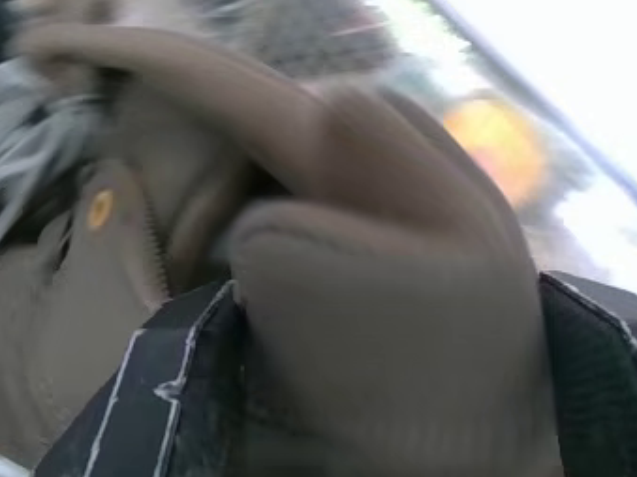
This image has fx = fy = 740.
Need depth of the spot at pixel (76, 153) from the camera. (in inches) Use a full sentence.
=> Measured from the camera, the spot at pixel (76, 153) is 5.5 inches away.
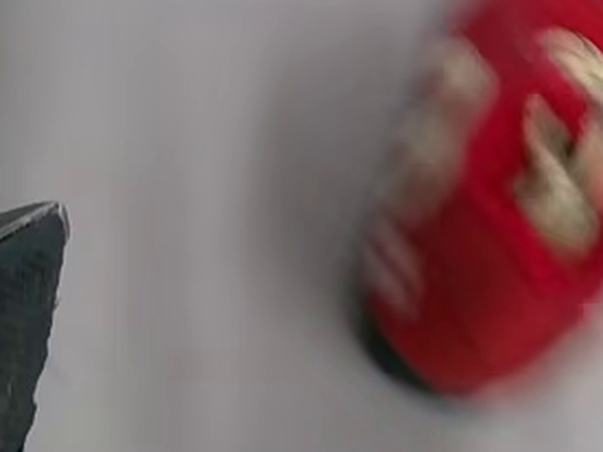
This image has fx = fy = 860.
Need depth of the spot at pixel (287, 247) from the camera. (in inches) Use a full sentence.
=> Measured from the camera, the spot at pixel (287, 247) is 8.8 inches away.
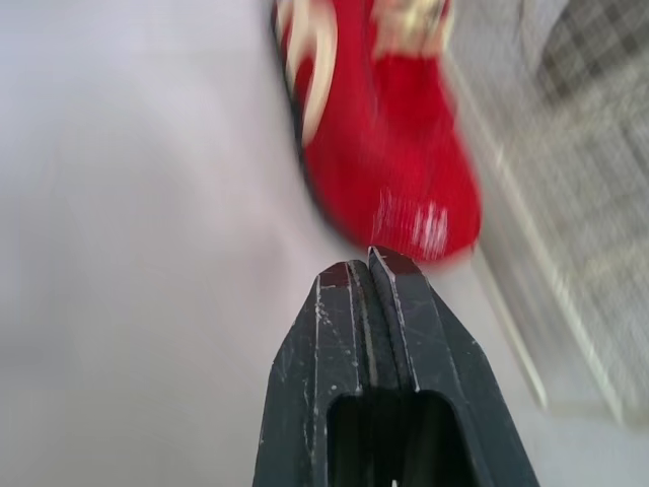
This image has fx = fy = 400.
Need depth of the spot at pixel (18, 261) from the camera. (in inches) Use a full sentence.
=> Measured from the camera, the spot at pixel (18, 261) is 4.3 inches away.
